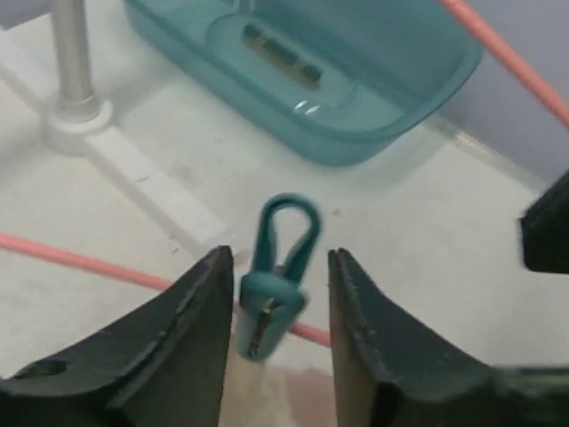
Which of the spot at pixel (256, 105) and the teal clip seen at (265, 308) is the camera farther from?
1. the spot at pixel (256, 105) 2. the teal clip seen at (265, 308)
1
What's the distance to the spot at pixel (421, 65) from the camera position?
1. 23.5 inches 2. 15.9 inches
1
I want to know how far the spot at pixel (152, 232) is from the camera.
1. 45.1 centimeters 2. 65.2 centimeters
1
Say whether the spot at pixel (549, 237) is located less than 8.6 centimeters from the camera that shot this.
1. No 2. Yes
1
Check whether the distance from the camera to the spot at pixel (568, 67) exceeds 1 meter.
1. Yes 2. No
2
